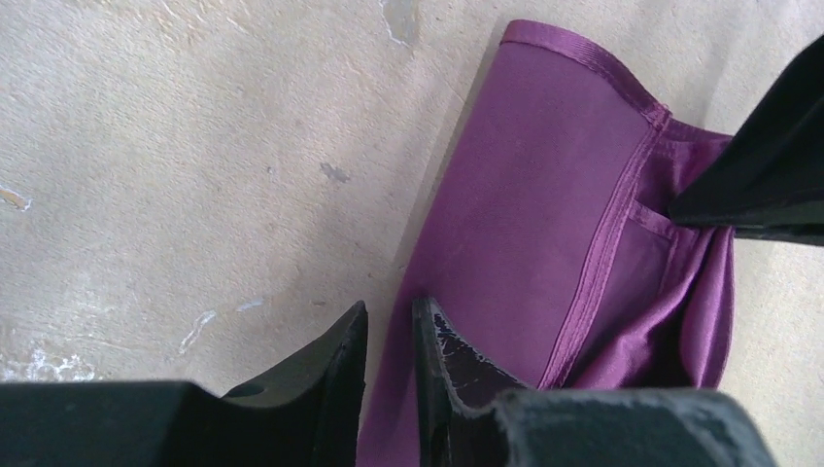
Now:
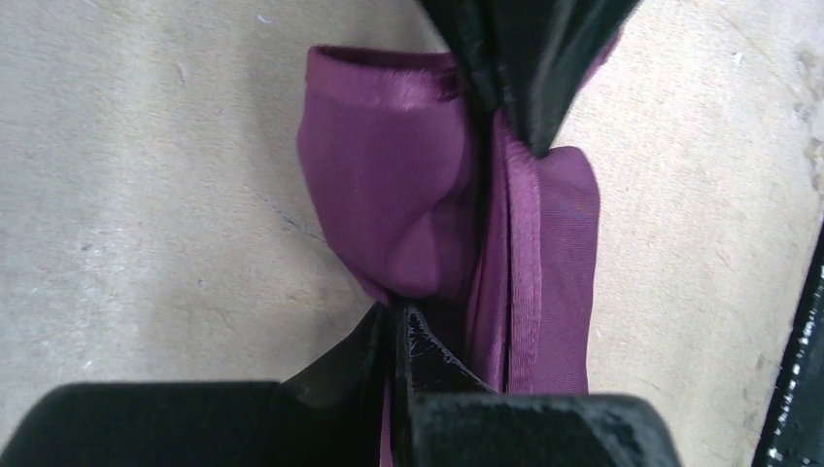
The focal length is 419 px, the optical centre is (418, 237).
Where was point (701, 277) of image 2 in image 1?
[803, 394]
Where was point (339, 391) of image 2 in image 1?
on the gripper
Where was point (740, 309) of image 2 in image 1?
out of view
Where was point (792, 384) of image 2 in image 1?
out of view
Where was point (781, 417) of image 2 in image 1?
out of view
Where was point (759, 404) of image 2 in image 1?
out of view
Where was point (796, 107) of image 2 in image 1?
out of view
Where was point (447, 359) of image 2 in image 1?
on the gripper
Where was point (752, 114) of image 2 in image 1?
out of view
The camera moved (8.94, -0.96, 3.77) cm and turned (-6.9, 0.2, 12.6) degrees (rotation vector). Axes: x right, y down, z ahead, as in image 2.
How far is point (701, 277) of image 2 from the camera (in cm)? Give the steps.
Match in image 1: (803, 394)
Lens distortion: small
With the camera's turn undone = (803, 394) rotated by (6.9, -0.2, -12.6) degrees = (810, 255)
Disparity in x = 810 - 701 = 109 px
Pixels from centre = 810 - 418 = 392 px
Depth = (focal length × move right - pixels from centre × move ahead) / disparity = (419 × 8.94 - 392 × 3.77) / 109 = (3745.86 - 1477.84) / 109 = 2268.02 / 109 = 20.8 cm
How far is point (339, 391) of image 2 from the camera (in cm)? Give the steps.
Match in image 1: it moves with the camera, so can't triangulate
Depth by eye ≈ 7.4 cm
